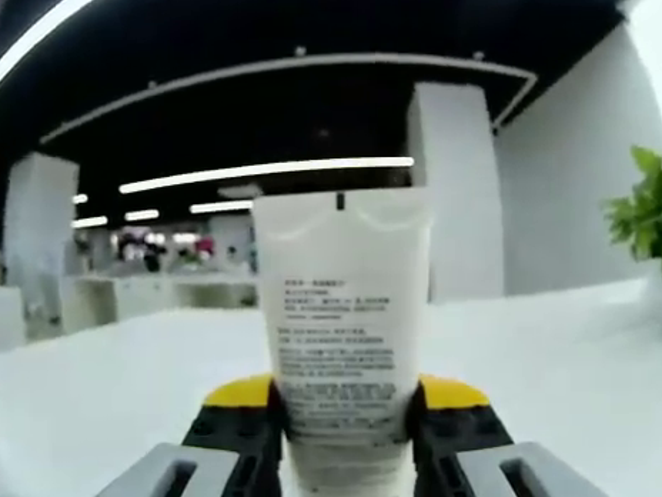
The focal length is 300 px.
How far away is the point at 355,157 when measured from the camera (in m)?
4.31

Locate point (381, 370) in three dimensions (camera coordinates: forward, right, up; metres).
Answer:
(0.088, 0.015, -0.038)

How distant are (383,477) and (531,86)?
3.37 m

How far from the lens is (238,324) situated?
76.3 centimetres

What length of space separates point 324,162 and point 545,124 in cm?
301.2

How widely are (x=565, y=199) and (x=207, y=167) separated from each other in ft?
14.69

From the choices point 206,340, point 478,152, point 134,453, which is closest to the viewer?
point 134,453

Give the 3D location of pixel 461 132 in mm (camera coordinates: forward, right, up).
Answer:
(2517, 1213, 1100)

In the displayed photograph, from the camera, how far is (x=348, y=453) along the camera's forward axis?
0.09 metres

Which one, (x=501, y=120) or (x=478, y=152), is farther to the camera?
(x=501, y=120)

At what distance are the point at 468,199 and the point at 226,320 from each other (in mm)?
2312

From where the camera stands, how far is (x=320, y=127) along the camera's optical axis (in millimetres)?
3622

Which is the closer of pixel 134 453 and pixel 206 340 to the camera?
pixel 134 453

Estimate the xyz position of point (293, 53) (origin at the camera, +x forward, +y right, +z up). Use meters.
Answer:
(2.310, -0.365, 1.743)

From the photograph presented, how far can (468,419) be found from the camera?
0.07 m

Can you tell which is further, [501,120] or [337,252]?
[501,120]

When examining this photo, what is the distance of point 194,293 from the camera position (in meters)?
2.50

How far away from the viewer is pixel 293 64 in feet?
7.63

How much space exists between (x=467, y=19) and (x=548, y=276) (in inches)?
96.72

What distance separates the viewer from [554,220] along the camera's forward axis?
7.532 ft

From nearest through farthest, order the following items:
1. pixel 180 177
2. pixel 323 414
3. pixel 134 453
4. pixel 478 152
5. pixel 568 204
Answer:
pixel 323 414 < pixel 134 453 < pixel 568 204 < pixel 478 152 < pixel 180 177

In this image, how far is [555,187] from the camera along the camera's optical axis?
2.23m

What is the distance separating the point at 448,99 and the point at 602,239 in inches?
75.82
